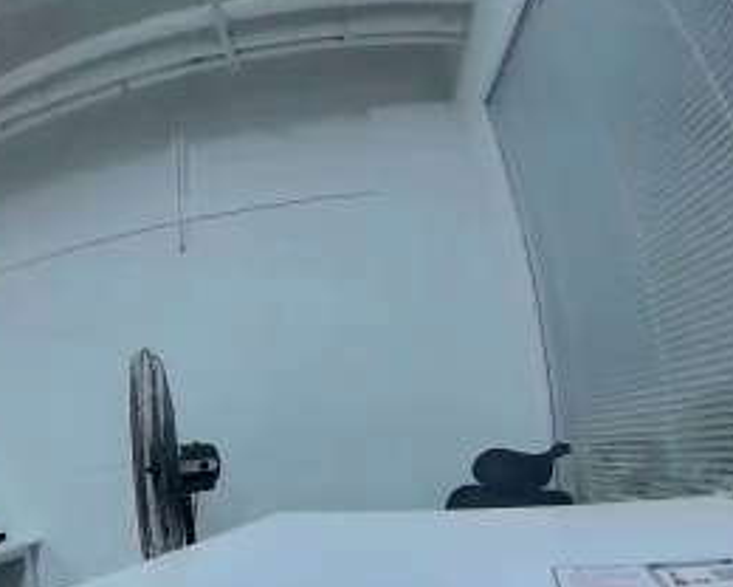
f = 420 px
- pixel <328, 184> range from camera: 2.003 m
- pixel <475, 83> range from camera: 1.951 m
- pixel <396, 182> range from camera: 2.017 m
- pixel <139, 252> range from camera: 1.821 m
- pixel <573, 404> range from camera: 1.345 m
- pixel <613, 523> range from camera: 0.254 m
